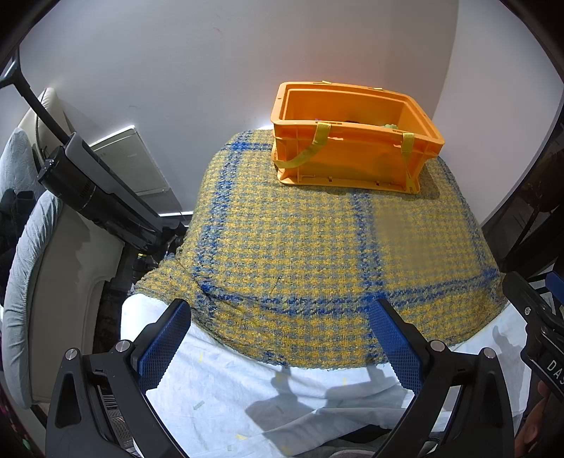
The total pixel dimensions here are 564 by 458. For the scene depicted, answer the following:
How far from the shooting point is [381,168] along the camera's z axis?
0.317m
